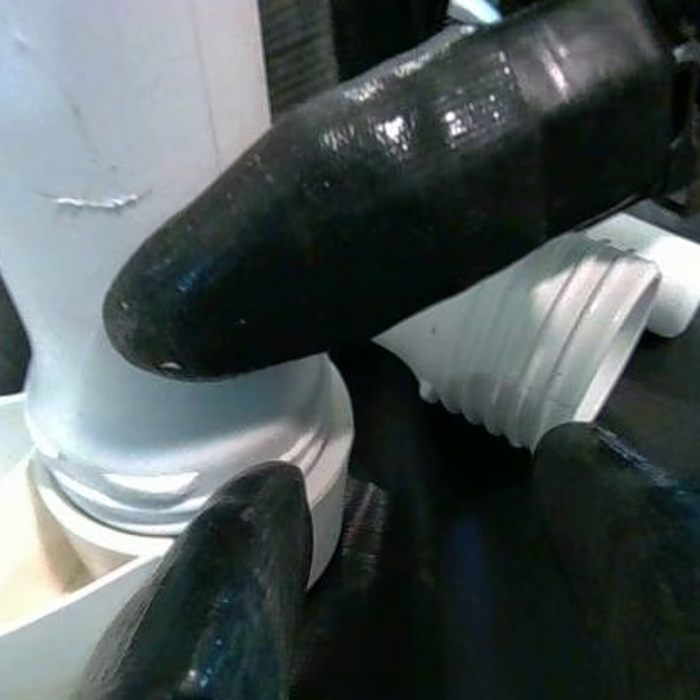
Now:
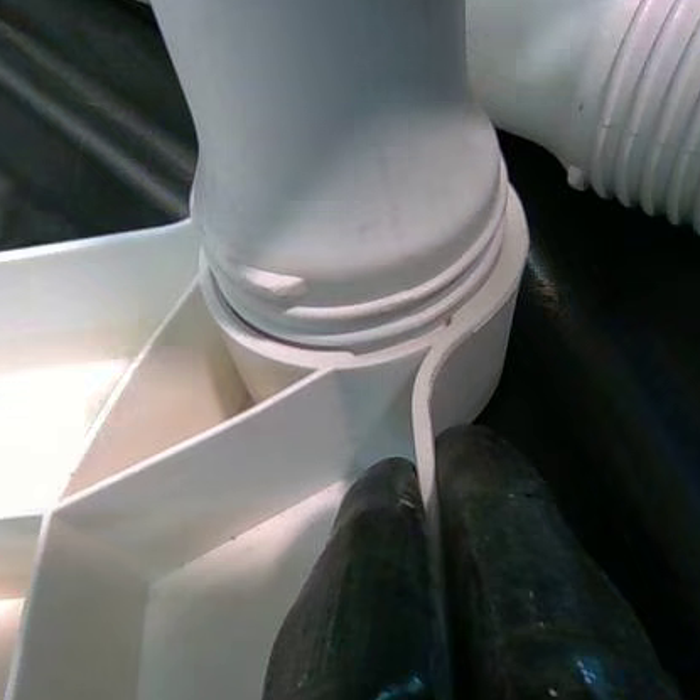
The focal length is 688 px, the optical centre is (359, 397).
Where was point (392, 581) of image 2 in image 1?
on the gripper
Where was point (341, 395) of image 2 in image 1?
hidden
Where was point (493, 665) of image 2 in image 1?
on the gripper
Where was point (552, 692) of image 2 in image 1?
on the gripper
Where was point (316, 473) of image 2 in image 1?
out of view
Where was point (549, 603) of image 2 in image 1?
on the gripper
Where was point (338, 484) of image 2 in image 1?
out of view
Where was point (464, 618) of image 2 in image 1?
on the gripper
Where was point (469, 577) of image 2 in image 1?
on the gripper
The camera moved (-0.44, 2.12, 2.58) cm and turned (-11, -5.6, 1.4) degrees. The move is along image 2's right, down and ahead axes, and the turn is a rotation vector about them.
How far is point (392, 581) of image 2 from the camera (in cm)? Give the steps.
Match in image 1: it moves with the camera, so can't triangulate
Depth ≈ 6.4 cm
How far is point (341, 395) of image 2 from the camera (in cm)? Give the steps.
Match in image 1: hidden, so can't triangulate
Depth ≈ 10.6 cm
